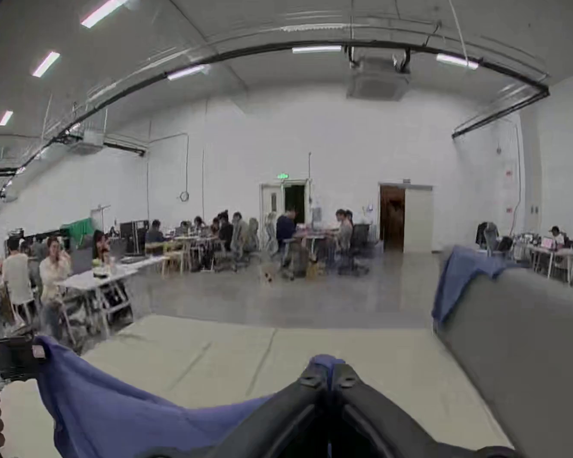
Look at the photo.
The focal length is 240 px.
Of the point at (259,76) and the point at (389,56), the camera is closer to the point at (389,56).
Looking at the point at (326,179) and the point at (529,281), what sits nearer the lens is the point at (529,281).
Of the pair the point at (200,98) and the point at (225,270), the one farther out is the point at (200,98).
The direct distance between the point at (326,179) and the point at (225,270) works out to 3.87 metres.
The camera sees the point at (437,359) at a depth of 0.87 metres.
